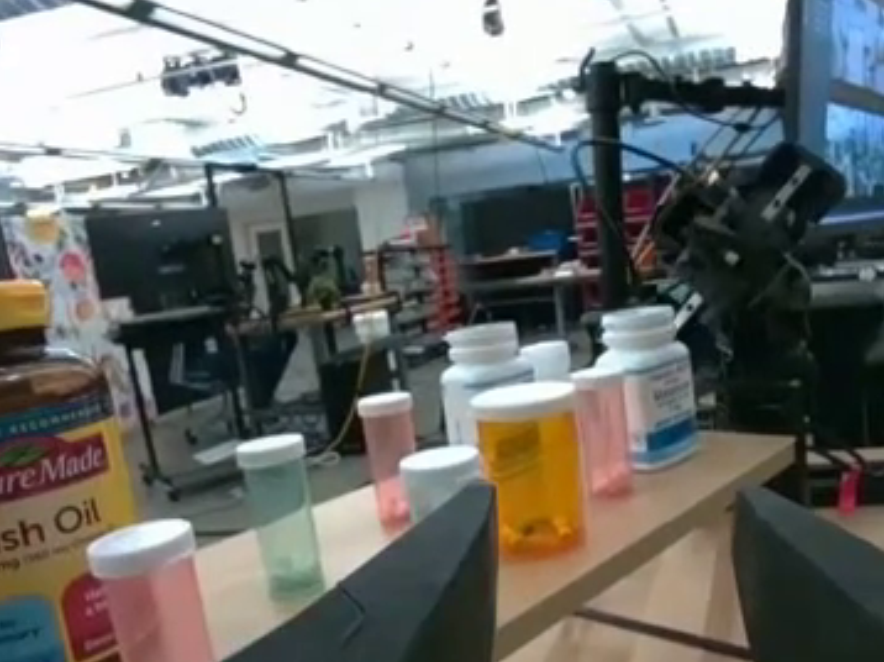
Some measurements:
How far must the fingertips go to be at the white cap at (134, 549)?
18.7 centimetres
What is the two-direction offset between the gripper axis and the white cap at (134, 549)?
13.3 centimetres to the left and 7.3 centimetres down
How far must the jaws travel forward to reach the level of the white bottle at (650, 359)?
30.6 centimetres
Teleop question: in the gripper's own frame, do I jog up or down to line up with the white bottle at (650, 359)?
down
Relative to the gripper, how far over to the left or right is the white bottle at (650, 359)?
4.4 centimetres to the right
